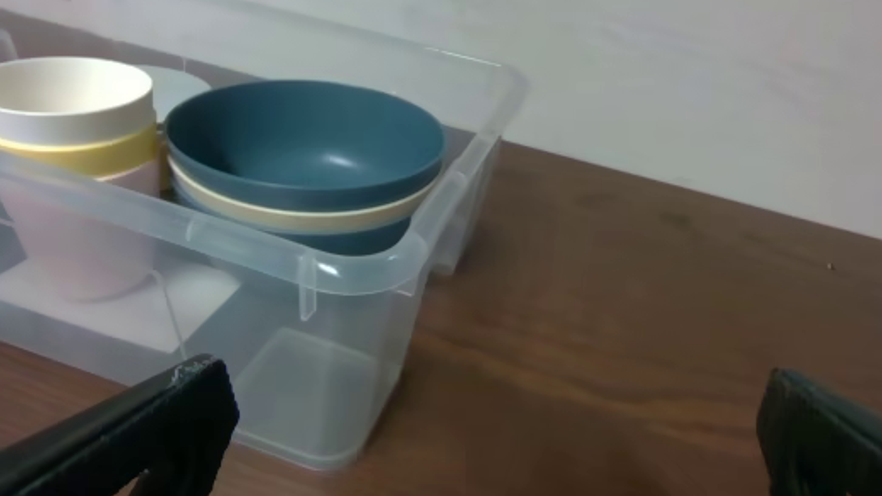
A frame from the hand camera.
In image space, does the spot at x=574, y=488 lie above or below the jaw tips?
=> below
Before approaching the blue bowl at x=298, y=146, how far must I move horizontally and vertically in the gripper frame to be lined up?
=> 14.4 centimeters left, 5.9 centimeters down
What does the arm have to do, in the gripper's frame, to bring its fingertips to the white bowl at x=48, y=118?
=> 19.4 centimeters left, 0.7 centimeters up, 16.1 centimeters forward
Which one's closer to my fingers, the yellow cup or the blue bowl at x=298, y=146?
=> the yellow cup
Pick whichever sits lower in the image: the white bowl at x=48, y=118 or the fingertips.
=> the fingertips
